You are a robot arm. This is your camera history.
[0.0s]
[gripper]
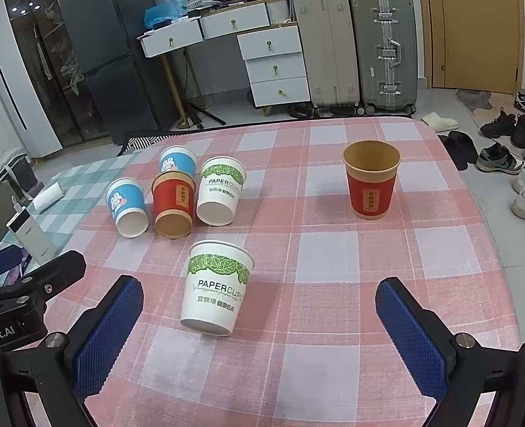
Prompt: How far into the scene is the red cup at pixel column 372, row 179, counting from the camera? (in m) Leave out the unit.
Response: 0.307

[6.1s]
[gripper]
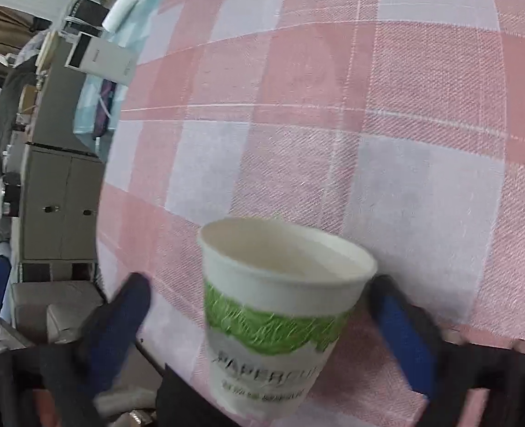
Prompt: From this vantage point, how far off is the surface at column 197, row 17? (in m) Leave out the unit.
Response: 0.233

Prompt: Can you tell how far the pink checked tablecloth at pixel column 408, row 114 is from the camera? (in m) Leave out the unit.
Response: 0.123

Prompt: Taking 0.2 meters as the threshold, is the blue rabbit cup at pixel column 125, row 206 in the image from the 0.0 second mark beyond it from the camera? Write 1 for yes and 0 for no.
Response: 1

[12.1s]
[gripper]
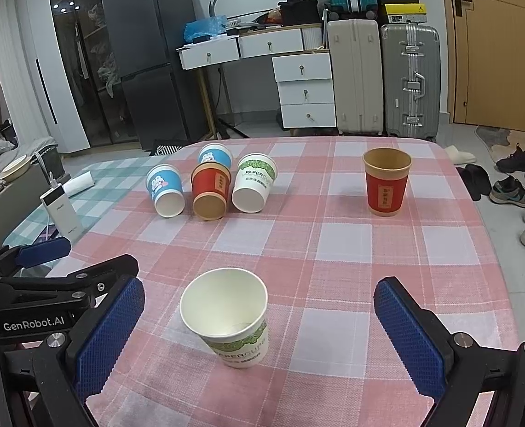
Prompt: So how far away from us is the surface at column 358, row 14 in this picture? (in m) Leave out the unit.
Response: 1.273

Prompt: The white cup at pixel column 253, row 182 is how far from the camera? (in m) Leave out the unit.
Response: 0.441

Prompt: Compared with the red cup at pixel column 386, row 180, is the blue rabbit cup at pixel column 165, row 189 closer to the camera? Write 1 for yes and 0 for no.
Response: 0

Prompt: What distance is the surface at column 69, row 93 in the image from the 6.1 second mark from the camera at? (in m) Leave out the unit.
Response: 0.776

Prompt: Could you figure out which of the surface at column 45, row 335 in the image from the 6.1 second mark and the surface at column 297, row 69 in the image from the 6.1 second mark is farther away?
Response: surface at column 45, row 335 in the image from the 6.1 second mark

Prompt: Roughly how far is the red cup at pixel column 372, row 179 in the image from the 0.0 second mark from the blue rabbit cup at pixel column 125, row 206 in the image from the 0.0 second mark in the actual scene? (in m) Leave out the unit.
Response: 0.356

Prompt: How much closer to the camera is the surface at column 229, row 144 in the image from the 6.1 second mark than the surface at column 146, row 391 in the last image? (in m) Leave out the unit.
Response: 0.042

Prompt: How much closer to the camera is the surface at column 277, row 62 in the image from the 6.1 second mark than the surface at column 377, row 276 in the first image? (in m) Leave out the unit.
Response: 0.124

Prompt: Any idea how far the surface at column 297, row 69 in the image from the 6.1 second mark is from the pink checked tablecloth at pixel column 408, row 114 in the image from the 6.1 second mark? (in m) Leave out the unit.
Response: 0.077

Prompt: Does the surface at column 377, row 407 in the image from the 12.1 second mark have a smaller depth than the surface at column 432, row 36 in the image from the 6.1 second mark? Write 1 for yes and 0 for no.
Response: 0

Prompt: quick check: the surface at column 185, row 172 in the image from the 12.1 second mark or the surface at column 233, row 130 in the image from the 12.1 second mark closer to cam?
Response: surface at column 185, row 172 in the image from the 12.1 second mark

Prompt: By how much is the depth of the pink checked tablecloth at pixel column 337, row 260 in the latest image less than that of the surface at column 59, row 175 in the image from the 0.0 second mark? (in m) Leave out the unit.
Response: 0.643

